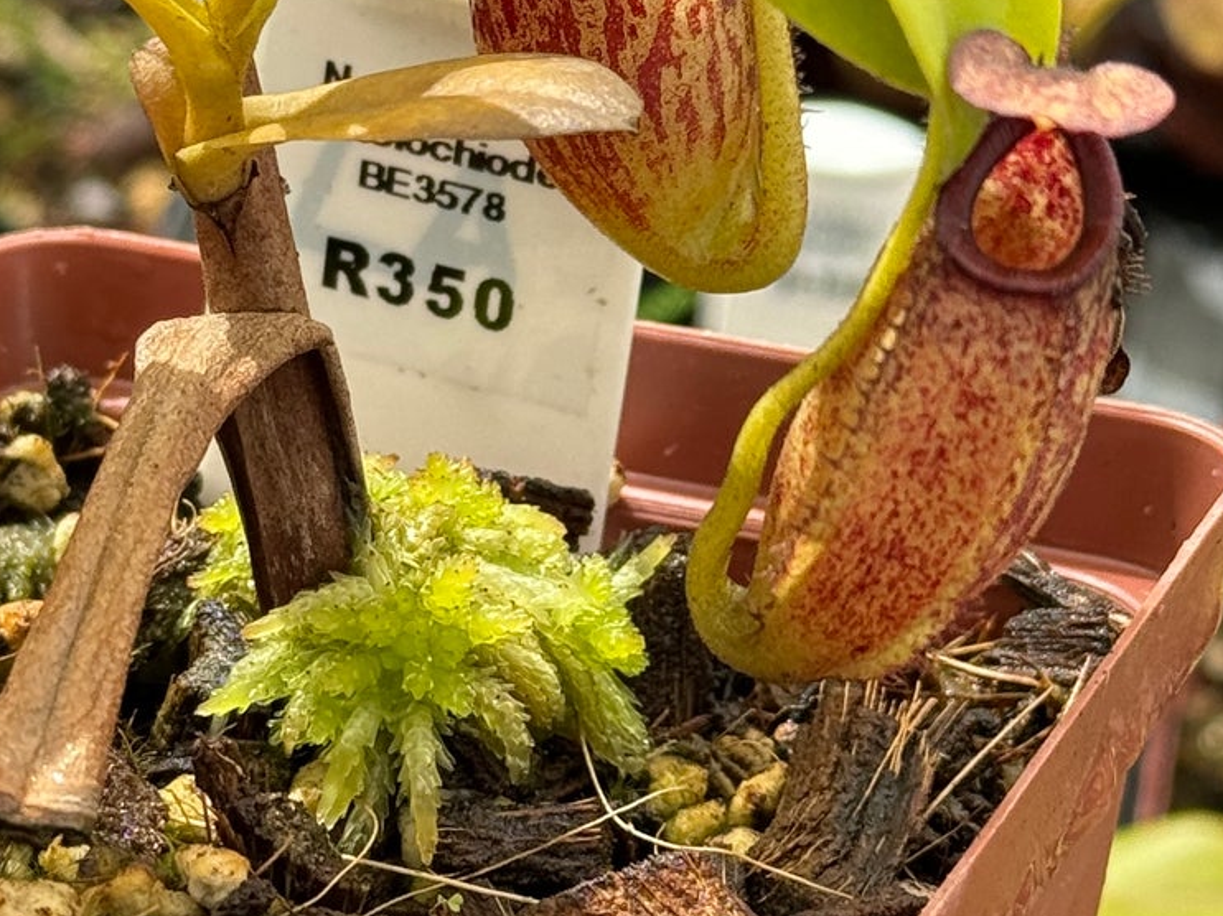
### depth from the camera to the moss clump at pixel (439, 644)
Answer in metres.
0.238 m

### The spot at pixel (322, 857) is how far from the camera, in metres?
0.232 m

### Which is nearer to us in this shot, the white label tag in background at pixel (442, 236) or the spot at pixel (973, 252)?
The spot at pixel (973, 252)

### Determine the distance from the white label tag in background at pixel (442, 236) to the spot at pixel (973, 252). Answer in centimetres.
4.8 cm

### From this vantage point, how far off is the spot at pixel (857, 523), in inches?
8.9 in

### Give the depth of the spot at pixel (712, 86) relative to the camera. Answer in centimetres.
23.4 cm

